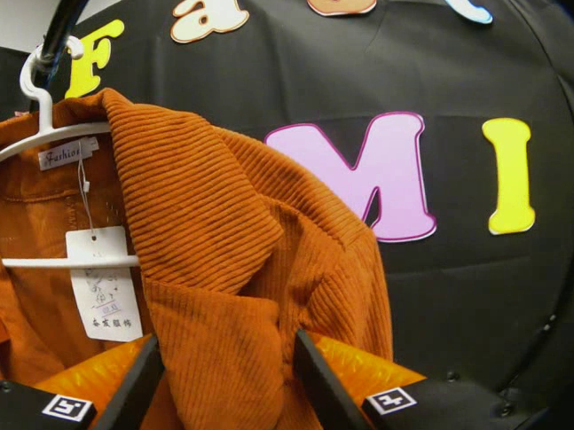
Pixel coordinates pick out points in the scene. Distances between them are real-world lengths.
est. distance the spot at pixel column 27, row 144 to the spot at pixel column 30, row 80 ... 6.4 cm
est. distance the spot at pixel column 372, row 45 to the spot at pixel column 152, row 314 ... 76.0 cm
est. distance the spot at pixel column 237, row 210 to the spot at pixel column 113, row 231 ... 8.9 cm
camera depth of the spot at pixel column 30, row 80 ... 12.5 cm
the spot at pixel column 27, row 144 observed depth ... 13.2 cm
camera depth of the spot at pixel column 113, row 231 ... 15.9 cm
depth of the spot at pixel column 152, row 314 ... 12.2 cm
